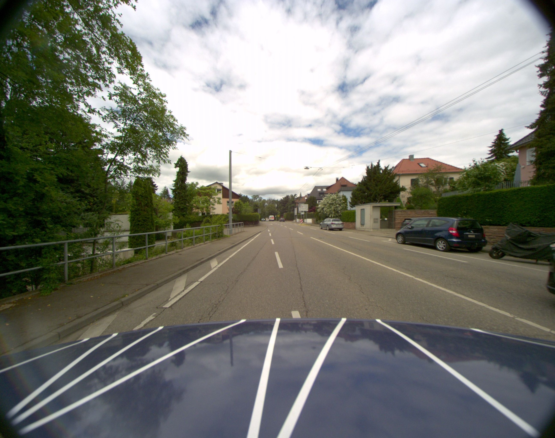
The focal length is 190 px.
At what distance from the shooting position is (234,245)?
1195cm

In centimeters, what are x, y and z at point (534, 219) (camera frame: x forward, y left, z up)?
(845, -1108, 9)

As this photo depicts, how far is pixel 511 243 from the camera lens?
22.3 ft

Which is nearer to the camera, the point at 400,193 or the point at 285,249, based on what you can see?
the point at 285,249

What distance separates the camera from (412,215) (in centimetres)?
2009

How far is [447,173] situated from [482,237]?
28881 mm

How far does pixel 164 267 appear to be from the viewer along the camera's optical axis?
6.70 metres

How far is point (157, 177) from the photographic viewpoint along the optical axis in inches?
286

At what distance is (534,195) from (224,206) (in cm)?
4137

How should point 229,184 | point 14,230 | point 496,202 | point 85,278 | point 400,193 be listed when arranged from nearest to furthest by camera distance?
point 14,230 → point 85,278 → point 496,202 → point 229,184 → point 400,193

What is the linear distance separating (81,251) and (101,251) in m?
1.08

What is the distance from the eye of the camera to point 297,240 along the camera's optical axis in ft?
47.9

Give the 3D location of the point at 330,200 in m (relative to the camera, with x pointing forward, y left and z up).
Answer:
(31.97, -8.43, 3.34)

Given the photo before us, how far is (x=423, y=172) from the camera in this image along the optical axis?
3029cm

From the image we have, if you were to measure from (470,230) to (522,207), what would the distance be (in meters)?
2.47

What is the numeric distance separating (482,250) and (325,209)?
27.3m

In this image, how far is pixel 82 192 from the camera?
5.01 m

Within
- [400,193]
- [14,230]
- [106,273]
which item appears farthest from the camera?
[400,193]

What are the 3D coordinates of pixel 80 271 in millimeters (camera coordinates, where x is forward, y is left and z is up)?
(5642, 5732, -1446)

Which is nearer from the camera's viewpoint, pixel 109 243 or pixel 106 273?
pixel 109 243

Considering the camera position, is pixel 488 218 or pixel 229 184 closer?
pixel 488 218

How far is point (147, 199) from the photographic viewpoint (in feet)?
49.0

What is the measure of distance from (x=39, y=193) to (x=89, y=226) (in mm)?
1526
